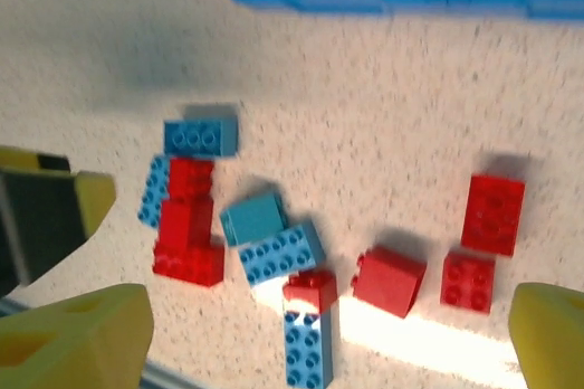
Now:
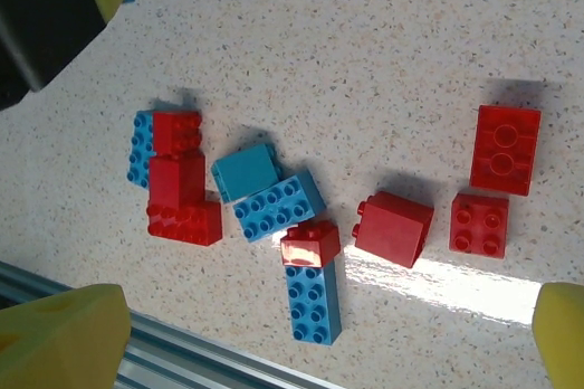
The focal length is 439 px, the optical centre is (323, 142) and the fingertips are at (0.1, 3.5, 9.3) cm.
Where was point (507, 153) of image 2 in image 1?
[495, 217]
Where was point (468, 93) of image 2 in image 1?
[461, 161]
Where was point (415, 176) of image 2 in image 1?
[411, 233]
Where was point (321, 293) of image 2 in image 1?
[316, 340]
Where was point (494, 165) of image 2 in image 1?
[482, 228]
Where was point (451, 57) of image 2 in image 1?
[448, 129]
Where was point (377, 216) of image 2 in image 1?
[375, 268]
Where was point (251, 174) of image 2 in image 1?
[258, 222]
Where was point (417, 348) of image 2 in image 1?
out of view
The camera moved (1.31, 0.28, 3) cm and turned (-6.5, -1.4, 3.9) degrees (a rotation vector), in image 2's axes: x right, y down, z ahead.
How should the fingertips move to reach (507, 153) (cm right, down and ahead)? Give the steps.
Same point in image 1: (495, 217)
Lens distortion: small
With the camera's turn undone = (495, 217) rotated by (6.5, 1.4, -3.9) degrees = (508, 155)
Shift in y = 155 − 153 = 2 px, too small to triangulate
Depth ≈ 24.2 cm
Right of the camera = (x − centre x) × depth / focal length = (507 − 323) × 24.2 / 439 = 10.1 cm
Down from the camera = (y − centre y) × depth / focal length = (153 − 142) × 24.2 / 439 = 0.6 cm
Offset = (right, down, depth) − fingertips = (10.1, 0.6, 24.2) − (0.1, 3.5, 9.3) = (10.0, -2.9, 14.9) cm
Between the fingers? no
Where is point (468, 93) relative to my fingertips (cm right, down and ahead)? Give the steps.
Same point in image 1: (461, 161)
Lens distortion: small
With the camera's turn undone = (461, 161) rotated by (6.5, 1.4, -3.9) degrees = (473, 101)
Shift in y = 101 − 93 = 8 px, too small to triangulate
Depth ≈ 26.9 cm
Right of the camera = (x − centre x) × depth / focal length = (468 − 323) × 26.9 / 439 = 8.9 cm
Down from the camera = (y − centre y) × depth / focal length = (93 − 142) × 26.9 / 439 = -3.0 cm
Offset = (right, down, depth) − fingertips = (8.9, -3.0, 26.9) − (0.1, 3.5, 9.3) = (8.8, -6.5, 17.6) cm
Between the fingers? no
